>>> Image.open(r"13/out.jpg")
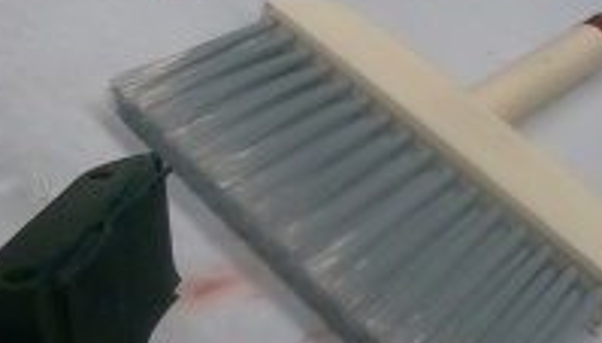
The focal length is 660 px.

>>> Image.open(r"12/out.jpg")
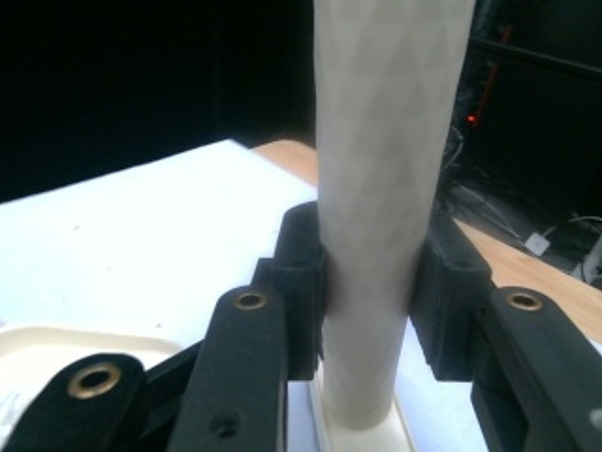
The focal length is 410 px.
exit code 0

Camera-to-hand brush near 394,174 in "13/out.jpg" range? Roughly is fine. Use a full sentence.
Looking through the camera, the hand brush near 394,174 in "13/out.jpg" is about 20 centimetres away.
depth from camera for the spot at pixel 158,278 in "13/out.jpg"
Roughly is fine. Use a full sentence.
The scene depth at the spot at pixel 158,278 in "13/out.jpg" is 10 centimetres.
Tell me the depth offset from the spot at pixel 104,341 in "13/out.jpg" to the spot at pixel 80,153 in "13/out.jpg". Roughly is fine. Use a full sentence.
The depth of the spot at pixel 80,153 in "13/out.jpg" exceeds that of the spot at pixel 104,341 in "13/out.jpg" by 12 centimetres.
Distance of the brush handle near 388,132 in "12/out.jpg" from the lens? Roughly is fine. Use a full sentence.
The depth of the brush handle near 388,132 in "12/out.jpg" is 7 centimetres.
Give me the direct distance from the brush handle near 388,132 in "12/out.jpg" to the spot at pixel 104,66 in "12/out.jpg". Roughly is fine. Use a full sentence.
As the crow flies, the brush handle near 388,132 in "12/out.jpg" to the spot at pixel 104,66 in "12/out.jpg" is 90 centimetres.
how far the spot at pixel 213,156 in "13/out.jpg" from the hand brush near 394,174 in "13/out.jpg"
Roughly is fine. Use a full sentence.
The distance from the spot at pixel 213,156 in "13/out.jpg" to the hand brush near 394,174 in "13/out.jpg" is 6 centimetres.
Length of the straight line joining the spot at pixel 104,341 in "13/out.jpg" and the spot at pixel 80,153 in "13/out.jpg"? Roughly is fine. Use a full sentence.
The segment joining the spot at pixel 104,341 in "13/out.jpg" and the spot at pixel 80,153 in "13/out.jpg" has a length of 13 centimetres.
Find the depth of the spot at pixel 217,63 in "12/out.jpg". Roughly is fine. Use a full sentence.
The photo places the spot at pixel 217,63 in "12/out.jpg" at a depth of 101 centimetres.
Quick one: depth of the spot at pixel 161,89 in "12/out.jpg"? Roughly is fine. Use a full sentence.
The scene depth at the spot at pixel 161,89 in "12/out.jpg" is 93 centimetres.
